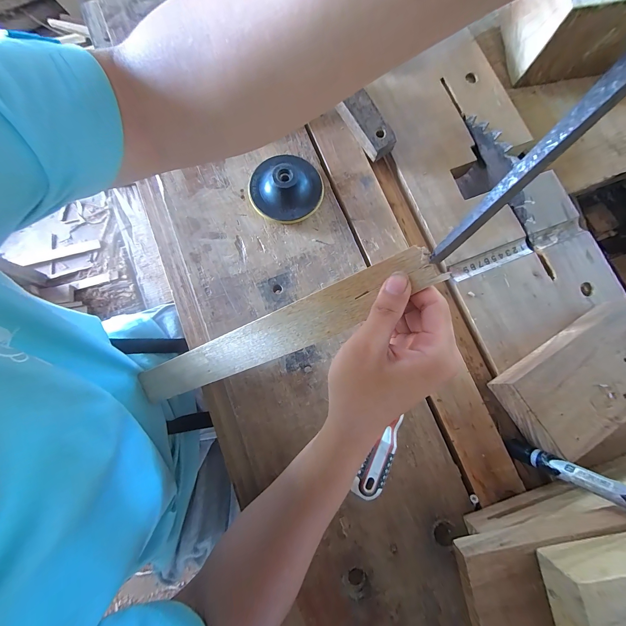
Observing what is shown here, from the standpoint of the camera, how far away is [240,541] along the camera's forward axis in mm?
251

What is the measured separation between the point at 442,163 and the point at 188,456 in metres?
0.530

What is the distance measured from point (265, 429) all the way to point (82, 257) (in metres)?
1.458

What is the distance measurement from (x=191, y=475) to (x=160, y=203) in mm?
380

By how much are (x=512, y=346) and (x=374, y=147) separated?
289 mm

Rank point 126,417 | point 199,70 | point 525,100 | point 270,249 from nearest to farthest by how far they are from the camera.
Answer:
point 199,70 → point 126,417 → point 270,249 → point 525,100

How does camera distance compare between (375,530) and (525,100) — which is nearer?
(375,530)

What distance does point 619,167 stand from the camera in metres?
0.414

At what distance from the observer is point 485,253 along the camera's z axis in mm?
358

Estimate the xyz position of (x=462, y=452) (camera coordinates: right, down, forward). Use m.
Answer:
(0.161, 0.150, 0.308)

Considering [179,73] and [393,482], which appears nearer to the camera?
[179,73]

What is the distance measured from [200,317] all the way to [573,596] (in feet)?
1.270

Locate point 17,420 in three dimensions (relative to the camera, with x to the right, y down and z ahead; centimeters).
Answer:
(-20.5, 7.5, 19.9)

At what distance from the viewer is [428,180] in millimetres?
370

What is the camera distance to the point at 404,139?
38.0cm

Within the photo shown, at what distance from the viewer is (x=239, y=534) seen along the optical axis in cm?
25.7

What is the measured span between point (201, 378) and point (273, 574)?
0.179 m

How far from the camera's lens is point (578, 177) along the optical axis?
1.323 ft

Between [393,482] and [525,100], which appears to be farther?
[525,100]

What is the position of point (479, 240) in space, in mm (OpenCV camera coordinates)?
(206, -90, 354)

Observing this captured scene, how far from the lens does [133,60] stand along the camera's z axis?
16.6cm

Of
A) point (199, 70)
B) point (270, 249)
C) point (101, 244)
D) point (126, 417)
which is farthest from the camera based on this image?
point (101, 244)

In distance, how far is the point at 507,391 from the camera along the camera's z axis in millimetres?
298
